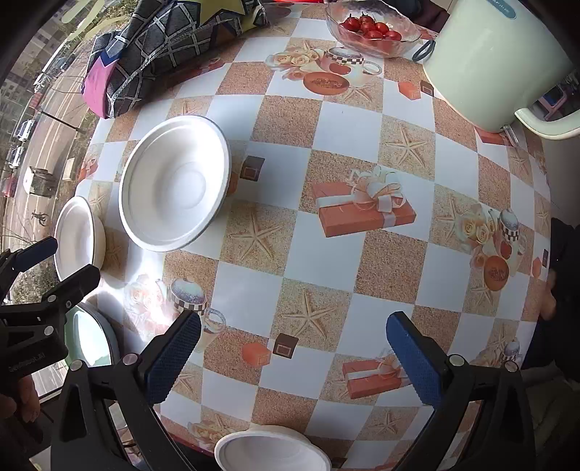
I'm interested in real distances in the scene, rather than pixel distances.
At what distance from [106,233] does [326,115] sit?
12.32 inches

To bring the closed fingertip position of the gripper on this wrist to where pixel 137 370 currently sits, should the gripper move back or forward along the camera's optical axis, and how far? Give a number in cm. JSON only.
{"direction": "back", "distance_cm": 7.5}

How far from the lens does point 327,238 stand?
201 mm

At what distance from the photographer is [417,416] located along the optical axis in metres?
0.186

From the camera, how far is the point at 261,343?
8.09 inches

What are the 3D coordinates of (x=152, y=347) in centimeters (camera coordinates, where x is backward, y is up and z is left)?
(-6.7, -3.9, 5.3)

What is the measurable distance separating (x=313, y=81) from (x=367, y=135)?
92 millimetres

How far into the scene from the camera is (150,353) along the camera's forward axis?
6.4cm

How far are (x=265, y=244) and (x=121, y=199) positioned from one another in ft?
0.515

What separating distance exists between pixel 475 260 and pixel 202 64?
430 millimetres

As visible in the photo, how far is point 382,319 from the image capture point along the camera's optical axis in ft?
0.640

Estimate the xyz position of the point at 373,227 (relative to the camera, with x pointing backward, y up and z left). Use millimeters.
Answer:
(-197, 18, -77)

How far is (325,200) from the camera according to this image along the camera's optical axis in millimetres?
201

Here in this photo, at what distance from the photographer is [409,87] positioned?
7.57 inches

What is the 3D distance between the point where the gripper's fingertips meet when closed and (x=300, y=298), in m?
0.075

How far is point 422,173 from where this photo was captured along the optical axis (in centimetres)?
19.2

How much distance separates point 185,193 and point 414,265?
0.244m

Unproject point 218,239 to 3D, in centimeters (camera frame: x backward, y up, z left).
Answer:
(-21.0, 0.7, 7.1)

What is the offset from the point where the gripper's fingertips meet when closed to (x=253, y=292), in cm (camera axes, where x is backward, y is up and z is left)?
(-7.7, -0.7, 3.7)

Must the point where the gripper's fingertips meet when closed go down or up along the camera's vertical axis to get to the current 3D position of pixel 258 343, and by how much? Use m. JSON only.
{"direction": "down", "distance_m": 0.060}

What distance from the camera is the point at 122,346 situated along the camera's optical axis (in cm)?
22.5

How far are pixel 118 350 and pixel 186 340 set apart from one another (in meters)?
0.268
